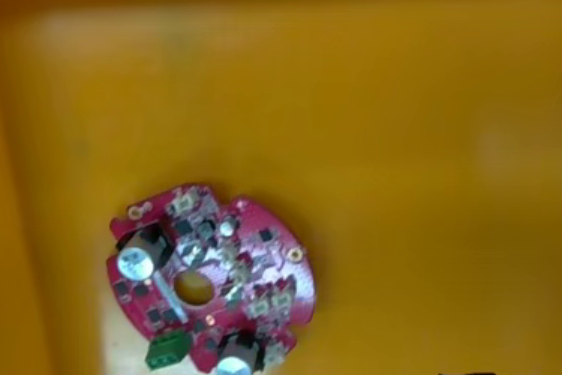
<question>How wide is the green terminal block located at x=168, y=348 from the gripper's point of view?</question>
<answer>About 2.0 centimetres across.</answer>
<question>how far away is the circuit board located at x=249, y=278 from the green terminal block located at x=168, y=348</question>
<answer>Estimated: 4.9 centimetres.</answer>
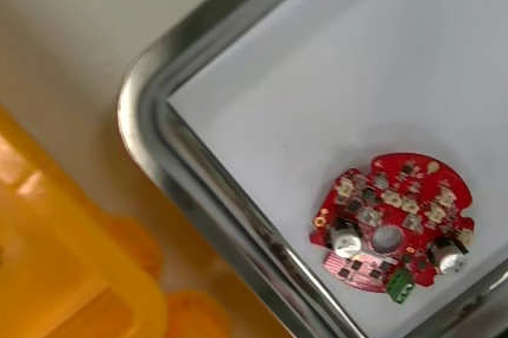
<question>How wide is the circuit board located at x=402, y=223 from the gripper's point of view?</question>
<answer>About 8.6 centimetres across.</answer>
